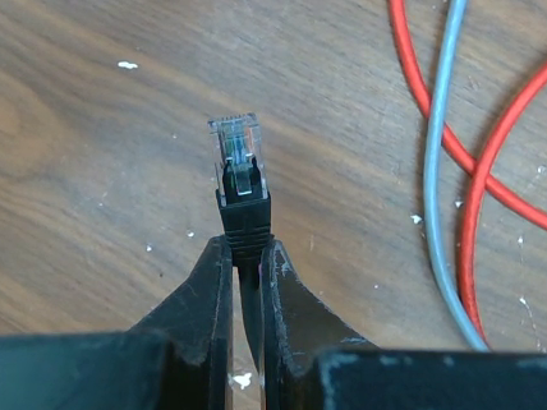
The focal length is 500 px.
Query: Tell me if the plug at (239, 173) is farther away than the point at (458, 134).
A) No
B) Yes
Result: A
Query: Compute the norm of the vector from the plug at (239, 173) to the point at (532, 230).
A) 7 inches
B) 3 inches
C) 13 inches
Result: A
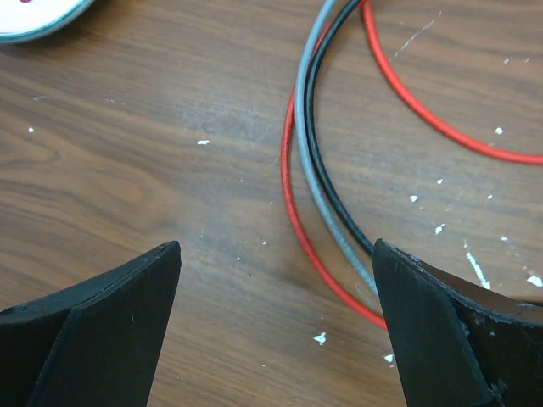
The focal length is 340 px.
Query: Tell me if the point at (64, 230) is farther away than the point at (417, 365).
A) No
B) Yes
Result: B
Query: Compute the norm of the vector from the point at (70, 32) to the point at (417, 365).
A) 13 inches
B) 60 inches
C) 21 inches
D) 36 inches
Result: A
